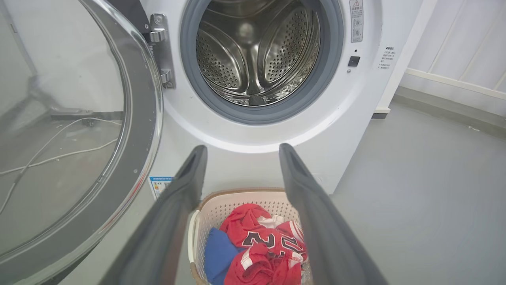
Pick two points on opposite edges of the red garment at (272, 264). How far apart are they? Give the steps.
True size ≈ 15.2 cm
Endpoints: (231, 264), (300, 264)
Size in pixels = 300 − 231 = 69 px
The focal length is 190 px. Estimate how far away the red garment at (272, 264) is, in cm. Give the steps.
Depth = focal length × true size / size in pixels = 190 × 15.2 / 69 = 41.9 cm
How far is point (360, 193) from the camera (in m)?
0.744
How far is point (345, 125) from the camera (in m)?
0.510
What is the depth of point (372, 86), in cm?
45.0
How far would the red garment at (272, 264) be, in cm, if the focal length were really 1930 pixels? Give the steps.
Depth = focal length × true size / size in pixels = 1930 × 15.2 / 69 = 425.2 cm
